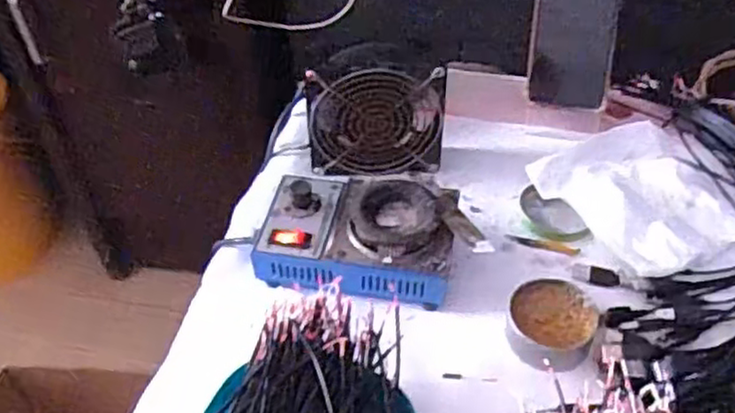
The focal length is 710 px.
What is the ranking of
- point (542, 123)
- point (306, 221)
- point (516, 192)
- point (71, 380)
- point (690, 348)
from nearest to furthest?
point (690, 348), point (306, 221), point (516, 192), point (542, 123), point (71, 380)

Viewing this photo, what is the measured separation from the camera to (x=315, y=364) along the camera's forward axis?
436 mm

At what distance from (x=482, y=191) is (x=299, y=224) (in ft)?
0.58

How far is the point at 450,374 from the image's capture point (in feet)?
1.65

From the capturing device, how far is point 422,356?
0.51 meters

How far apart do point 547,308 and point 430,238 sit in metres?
0.10

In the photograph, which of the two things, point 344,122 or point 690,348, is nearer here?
point 690,348

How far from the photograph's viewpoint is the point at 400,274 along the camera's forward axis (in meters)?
0.53

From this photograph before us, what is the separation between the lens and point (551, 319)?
51.8cm

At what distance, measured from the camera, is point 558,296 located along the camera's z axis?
0.52 meters

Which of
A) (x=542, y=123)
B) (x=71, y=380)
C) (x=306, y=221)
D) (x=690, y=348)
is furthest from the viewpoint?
(x=71, y=380)

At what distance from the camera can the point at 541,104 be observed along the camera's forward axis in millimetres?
694

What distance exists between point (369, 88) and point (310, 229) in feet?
0.46

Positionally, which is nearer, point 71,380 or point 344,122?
point 344,122

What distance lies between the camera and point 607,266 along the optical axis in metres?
0.56

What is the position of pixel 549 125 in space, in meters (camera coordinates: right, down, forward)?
(0.180, -0.080, 0.691)

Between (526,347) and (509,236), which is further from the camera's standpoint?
(509,236)

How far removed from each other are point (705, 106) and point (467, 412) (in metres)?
0.42

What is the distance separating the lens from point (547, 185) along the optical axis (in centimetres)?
61.6

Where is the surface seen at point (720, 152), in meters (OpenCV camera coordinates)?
(0.329, -0.051, 0.650)

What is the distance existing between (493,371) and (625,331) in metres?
0.10

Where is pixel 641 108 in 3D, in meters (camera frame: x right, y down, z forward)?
(0.280, -0.101, 0.713)

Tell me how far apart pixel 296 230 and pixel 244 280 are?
6.7 cm
